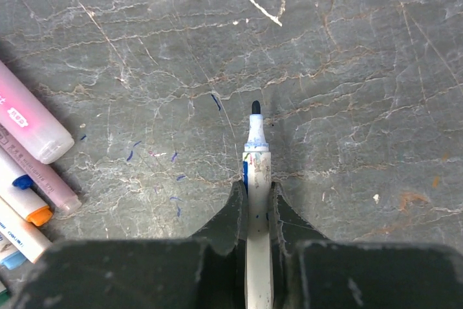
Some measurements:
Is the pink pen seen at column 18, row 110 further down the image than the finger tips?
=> no
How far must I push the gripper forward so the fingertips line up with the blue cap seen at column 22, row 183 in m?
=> 0.010 m
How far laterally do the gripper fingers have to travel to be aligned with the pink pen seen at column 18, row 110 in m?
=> 0.138 m to the left
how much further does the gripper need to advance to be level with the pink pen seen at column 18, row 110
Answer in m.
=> 0.038 m
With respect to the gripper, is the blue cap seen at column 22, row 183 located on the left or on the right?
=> left
